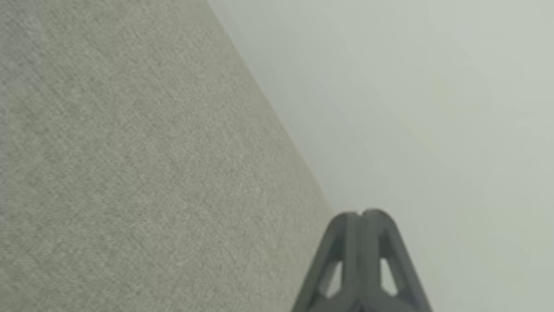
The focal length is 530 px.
The spot at pixel (486, 162) has a depth from the camera of 617 millimeters.
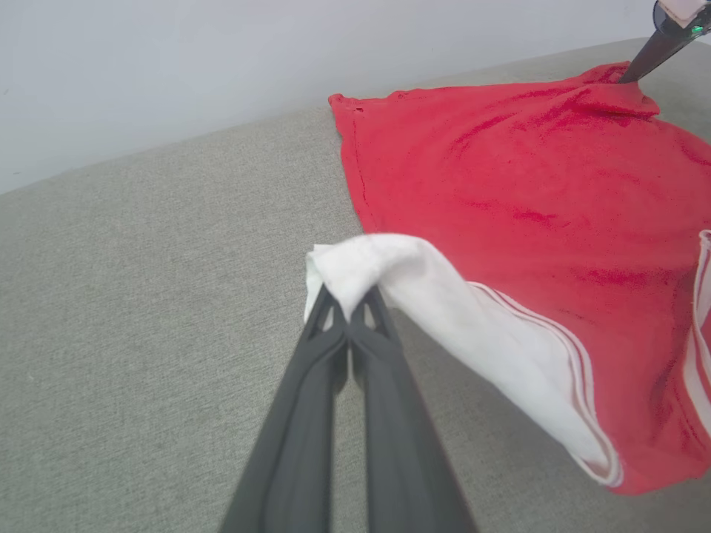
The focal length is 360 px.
The pale wall at pixel (118, 75) has a depth from the camera of 481 millimeters.
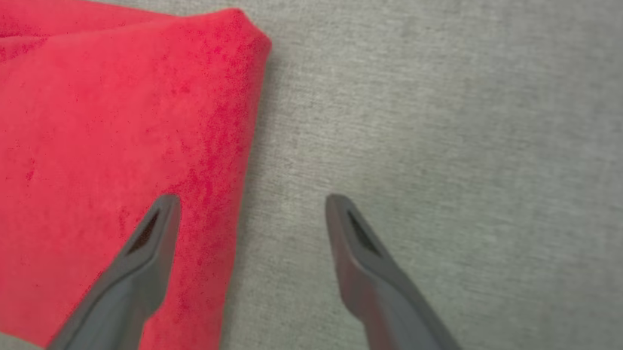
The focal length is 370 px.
The spot at pixel (418, 78) has a depth from the camera of 156 millimeters.
